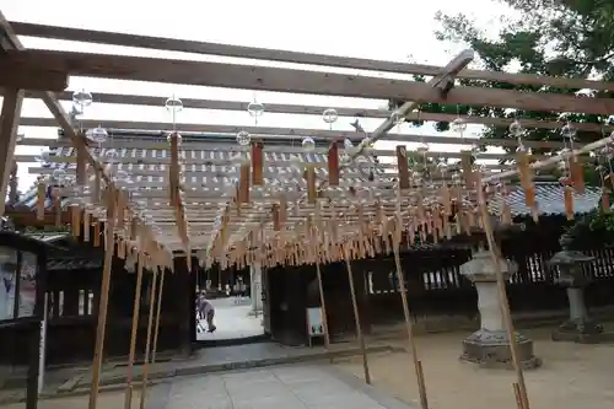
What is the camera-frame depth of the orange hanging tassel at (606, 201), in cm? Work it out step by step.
Edge pixels: (605, 188), (605, 211)
Actual span across the view ≈ 25.8 cm
Apparent span = 211 - 188 = 23 px
Focal length ≈ 420 px
Depth = focal length * actual span / apparent span = 420 * 25.8 / 23 = 471.1 cm
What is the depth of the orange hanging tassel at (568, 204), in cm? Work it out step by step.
Edge pixels: (567, 185), (569, 219)
Actual span across the view ≈ 33.4 cm
Apparent span = sqrt((569 - 567)^2 + (219 - 185)^2) = 34 px
Depth = focal length * actual span / apparent span = 420 * 33.4 / 34 = 412.6 cm
